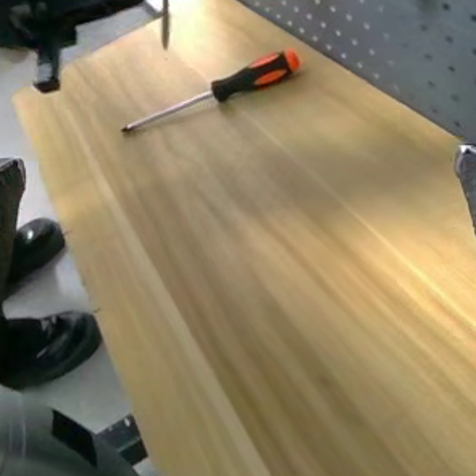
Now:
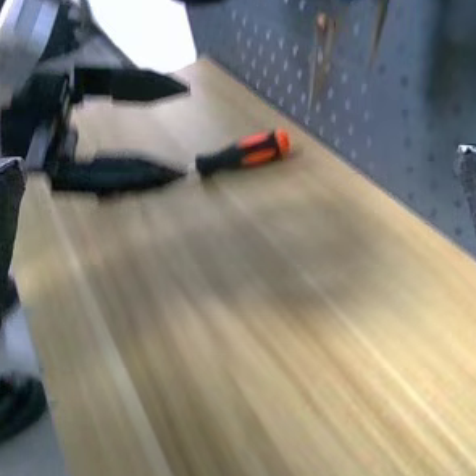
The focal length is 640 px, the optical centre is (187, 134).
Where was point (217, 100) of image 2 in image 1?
[229, 29]
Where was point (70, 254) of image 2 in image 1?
[102, 183]
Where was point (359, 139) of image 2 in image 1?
[362, 49]
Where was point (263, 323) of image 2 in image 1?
[281, 225]
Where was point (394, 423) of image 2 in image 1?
[401, 298]
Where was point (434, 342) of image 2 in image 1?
[438, 226]
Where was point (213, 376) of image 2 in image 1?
[238, 275]
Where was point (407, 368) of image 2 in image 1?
[413, 251]
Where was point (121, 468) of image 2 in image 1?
[161, 358]
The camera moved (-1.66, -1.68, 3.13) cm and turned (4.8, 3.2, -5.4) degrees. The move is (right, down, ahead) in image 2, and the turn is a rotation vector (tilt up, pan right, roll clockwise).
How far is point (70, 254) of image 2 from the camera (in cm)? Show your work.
Match in image 1: (102, 183)
Lens distortion: small
Without the rotation = (102, 183) rotated by (-4.8, -3.2, 5.4) degrees = (57, 228)
Shift in y = 228 - 254 = -26 px
Pixels from centre = 228 - 134 = 94 px
Depth = (focal length · move down - pixels from centre · move ahead) / shift = (640 · (-1.68) - 94 · 3.13) / (-26) = (-1075.2 - 294.22) / (-26) = -1369.42 / (-26) = 52.7 cm
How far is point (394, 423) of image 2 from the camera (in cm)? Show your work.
Match in image 1: (401, 298)
Lens distortion: small
Without the rotation = (401, 298) rotated by (-4.8, -3.2, 5.4) degrees = (348, 371)
Shift in y = 371 - 423 = -52 px
Pixels from centre = 371 - 134 = 237 px
Depth = (focal length · move down - pixels from centre · move ahead) / shift = (640 · (-1.68) - 237 · 3.13) / (-52) = (-1075.2 - 741.81) / (-52) = -1817.01 / (-52) = 34.9 cm
